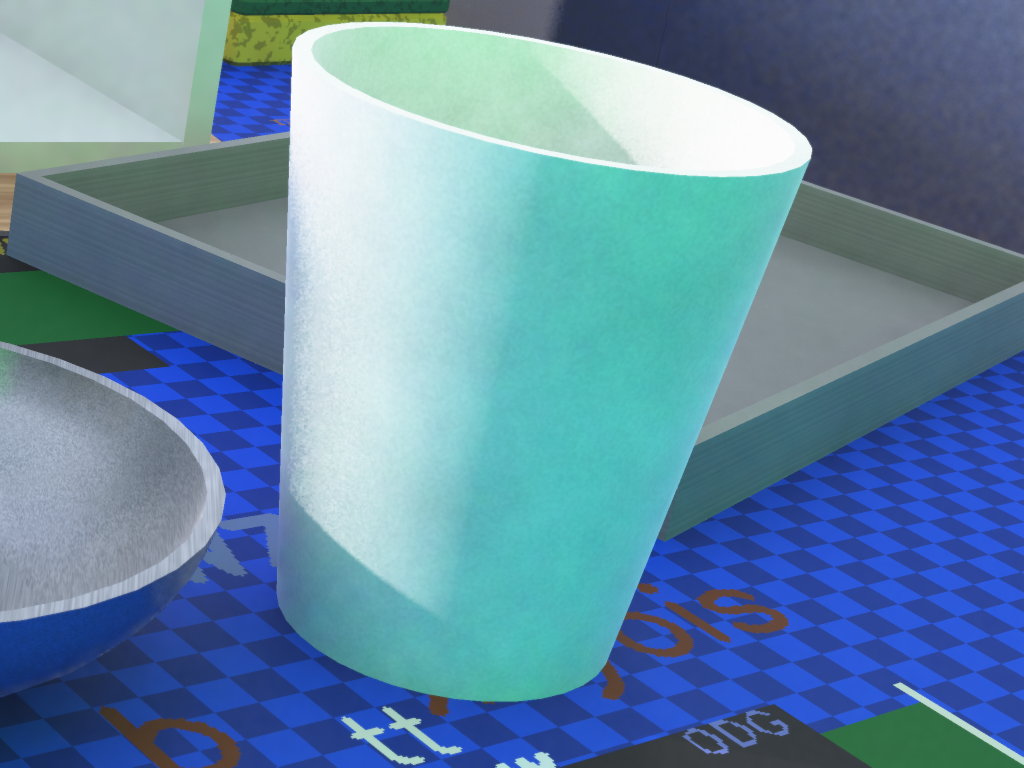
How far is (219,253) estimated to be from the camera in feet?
1.63

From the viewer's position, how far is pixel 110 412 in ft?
1.25

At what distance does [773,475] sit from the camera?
1.603 ft

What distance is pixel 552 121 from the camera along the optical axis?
40.3 centimetres

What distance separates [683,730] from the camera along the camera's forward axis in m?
0.37

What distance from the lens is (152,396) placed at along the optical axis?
465 mm

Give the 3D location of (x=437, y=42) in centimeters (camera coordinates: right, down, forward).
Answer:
(-1.4, -6.2, 39.4)

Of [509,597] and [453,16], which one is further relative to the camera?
[453,16]

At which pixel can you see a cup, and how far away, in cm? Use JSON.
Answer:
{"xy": [501, 341], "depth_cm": 33.5}

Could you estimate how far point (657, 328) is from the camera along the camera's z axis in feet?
1.11

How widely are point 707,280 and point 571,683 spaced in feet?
0.26

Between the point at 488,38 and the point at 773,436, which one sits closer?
the point at 488,38

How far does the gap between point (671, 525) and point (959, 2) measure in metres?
0.48

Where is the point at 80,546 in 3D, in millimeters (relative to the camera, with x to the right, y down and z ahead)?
(-74, 28, 370)

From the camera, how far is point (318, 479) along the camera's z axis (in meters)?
0.36

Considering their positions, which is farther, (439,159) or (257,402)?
(257,402)

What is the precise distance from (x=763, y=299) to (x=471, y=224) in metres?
0.30

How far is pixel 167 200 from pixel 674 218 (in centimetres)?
27.0
